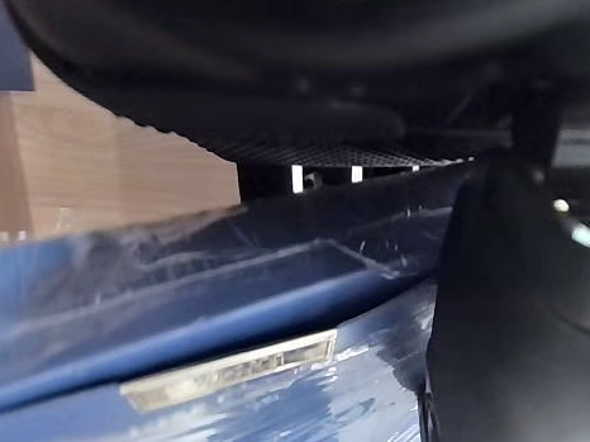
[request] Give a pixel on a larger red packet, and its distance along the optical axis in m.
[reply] no larger red packet visible
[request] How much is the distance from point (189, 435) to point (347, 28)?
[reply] 0.071 m
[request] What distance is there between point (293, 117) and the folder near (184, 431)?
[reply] 0.058 m
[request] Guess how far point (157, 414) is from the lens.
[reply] 0.065 m
